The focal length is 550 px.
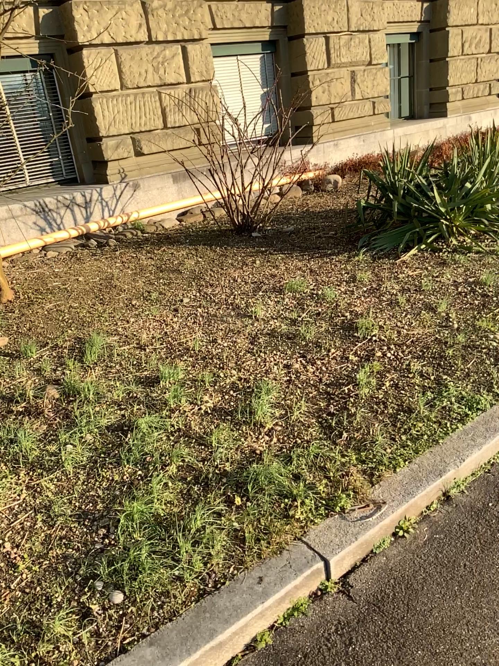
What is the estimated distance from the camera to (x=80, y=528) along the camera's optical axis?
6.70 feet

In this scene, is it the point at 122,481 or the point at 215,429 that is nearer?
the point at 122,481

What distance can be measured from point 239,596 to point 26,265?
4048 millimetres

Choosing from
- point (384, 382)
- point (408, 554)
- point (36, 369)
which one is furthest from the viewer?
point (36, 369)

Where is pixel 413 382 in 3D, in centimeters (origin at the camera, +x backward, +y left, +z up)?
(-276, -83, -28)

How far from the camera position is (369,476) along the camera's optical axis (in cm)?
215

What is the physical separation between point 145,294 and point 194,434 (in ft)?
6.57

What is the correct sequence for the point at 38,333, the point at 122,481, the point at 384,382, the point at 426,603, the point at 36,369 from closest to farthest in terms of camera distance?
the point at 426,603
the point at 122,481
the point at 384,382
the point at 36,369
the point at 38,333

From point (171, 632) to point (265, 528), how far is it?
0.47 m

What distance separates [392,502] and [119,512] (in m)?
1.01

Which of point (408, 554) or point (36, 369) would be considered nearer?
point (408, 554)

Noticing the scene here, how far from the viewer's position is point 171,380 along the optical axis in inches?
114

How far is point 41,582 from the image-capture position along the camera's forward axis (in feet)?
5.97

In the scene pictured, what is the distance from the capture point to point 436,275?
4.13 meters

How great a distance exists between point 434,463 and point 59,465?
156 cm

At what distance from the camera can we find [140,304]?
4047 mm

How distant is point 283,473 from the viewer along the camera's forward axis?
2.18 meters

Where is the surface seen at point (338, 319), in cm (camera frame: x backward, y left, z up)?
(-356, -58, 4)

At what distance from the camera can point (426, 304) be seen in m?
3.66

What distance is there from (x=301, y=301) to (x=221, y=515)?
215cm

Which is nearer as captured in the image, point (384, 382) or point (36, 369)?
point (384, 382)

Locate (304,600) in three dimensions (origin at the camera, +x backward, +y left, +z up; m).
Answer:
(-1.76, -0.18, -0.88)

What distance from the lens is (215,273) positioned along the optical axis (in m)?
4.63
